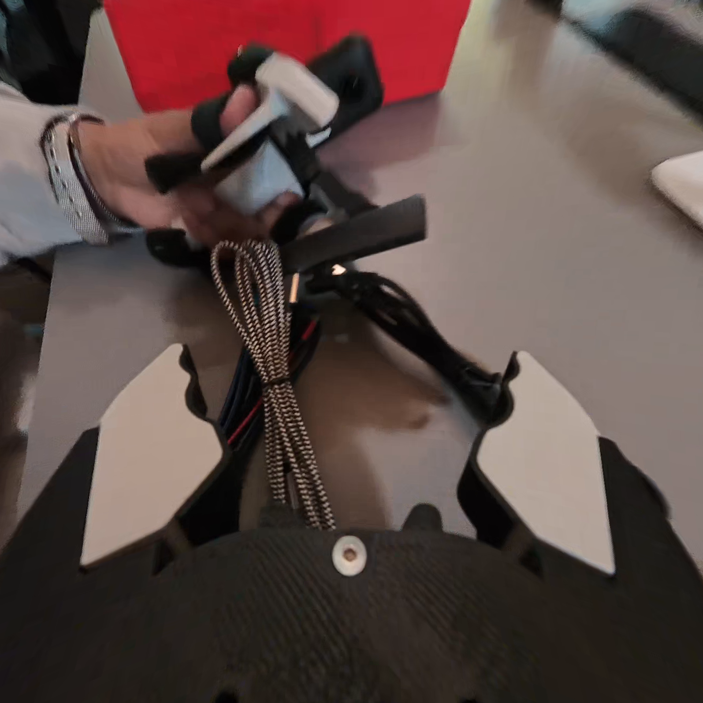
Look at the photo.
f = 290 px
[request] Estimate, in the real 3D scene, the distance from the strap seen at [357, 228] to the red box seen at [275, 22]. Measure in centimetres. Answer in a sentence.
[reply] From the strap seen at [357, 228] to the red box seen at [275, 22] it is 20.5 centimeters.
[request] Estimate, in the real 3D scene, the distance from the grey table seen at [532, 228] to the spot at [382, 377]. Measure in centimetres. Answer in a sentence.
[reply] From the grey table seen at [532, 228] to the spot at [382, 377] it is 17.2 centimeters.
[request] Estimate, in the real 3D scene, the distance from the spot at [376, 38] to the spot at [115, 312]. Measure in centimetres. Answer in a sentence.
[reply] From the spot at [376, 38] to the spot at [115, 312] it is 30.3 centimeters.
